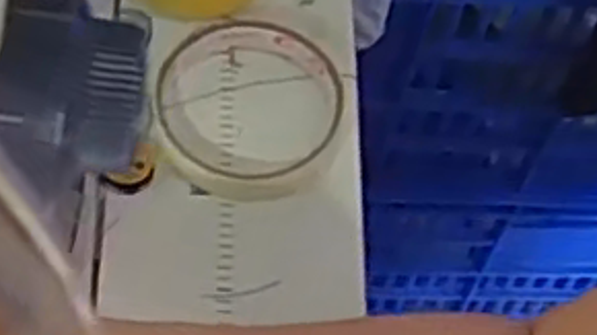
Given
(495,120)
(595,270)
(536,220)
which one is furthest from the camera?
(595,270)

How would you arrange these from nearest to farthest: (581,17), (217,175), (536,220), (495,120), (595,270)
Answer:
1. (217,175)
2. (581,17)
3. (495,120)
4. (536,220)
5. (595,270)

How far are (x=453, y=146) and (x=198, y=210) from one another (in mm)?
387

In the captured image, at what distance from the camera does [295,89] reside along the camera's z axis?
1.766 ft

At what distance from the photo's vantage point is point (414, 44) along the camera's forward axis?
0.762 meters

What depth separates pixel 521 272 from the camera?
1050mm

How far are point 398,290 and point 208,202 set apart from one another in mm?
582

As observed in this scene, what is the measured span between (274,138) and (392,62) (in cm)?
26.7

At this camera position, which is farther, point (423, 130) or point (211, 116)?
point (423, 130)

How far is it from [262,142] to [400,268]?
51.3 centimetres

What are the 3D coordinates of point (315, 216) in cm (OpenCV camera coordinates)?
(0.8, 2.2, 52.6)

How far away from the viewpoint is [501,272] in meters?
1.044

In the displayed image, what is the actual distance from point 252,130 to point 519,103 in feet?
1.094

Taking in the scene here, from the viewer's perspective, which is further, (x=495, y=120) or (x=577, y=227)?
(x=577, y=227)

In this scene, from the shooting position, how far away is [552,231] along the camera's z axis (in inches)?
39.03

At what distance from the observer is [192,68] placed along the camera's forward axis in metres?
0.534

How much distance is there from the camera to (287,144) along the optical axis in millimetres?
521

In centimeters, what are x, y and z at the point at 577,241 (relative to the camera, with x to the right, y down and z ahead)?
(23.4, 6.2, 101.6)

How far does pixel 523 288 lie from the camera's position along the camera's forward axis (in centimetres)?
107.8

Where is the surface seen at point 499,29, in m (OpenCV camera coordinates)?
(0.127, -0.088, 0.763)

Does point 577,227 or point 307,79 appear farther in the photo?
point 577,227

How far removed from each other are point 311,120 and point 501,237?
498 mm

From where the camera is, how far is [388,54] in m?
0.770
